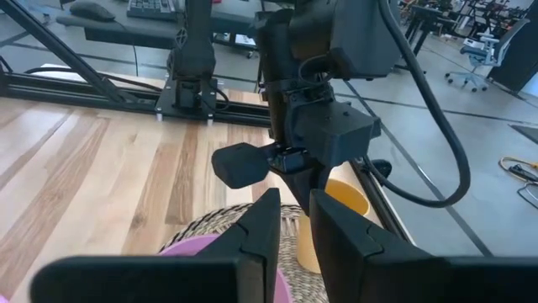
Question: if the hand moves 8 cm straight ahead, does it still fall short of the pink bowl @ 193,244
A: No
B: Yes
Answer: B

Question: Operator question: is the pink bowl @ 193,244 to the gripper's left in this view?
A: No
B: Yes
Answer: B

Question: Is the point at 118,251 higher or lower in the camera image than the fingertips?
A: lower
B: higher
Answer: A

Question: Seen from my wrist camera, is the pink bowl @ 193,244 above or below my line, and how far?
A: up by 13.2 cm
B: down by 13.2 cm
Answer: B

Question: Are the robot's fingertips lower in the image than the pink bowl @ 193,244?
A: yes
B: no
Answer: B

